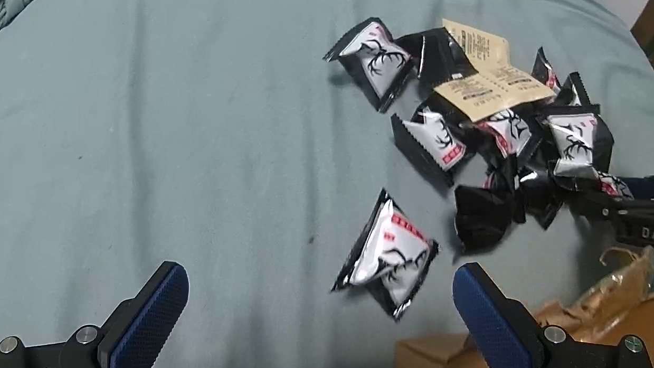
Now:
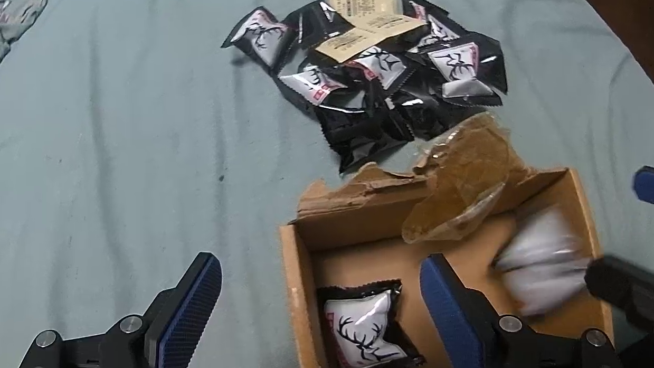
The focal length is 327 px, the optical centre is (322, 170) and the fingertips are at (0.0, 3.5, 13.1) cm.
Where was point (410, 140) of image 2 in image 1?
[522, 222]
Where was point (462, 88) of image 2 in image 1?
[575, 170]
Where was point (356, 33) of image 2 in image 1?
[482, 83]
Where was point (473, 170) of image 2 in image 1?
[617, 302]
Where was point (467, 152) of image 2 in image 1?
[622, 291]
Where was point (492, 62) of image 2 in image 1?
[604, 146]
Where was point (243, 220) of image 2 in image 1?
[335, 300]
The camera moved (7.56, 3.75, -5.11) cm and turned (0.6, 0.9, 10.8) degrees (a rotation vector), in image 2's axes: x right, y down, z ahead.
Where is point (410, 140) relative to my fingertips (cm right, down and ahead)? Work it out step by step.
In image 1: (522, 222)
Lens distortion: too large to triangulate
Depth by eye ≈ 25.6 cm
Right of the camera ≈ 7.1 cm
Down from the camera ≈ -2.5 cm
From the fingertips = (right, down, depth) - fingertips = (7.1, -2.5, 25.6) - (0.0, 3.5, 13.1) = (7.1, -6.0, 12.5) cm
Is that point where the fingertips would close? no
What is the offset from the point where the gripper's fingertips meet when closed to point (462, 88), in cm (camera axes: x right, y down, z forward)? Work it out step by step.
In image 1: (575, 170)
Lens distortion: too large to triangulate
Depth by eye ≈ 23.5 cm
Right of the camera ≈ 11.1 cm
Down from the camera ≈ -6.5 cm
From the fingertips = (right, down, depth) - fingertips = (11.1, -6.5, 23.5) - (0.0, 3.5, 13.1) = (11.1, -10.0, 10.4) cm
Is that point where the fingertips would close? no
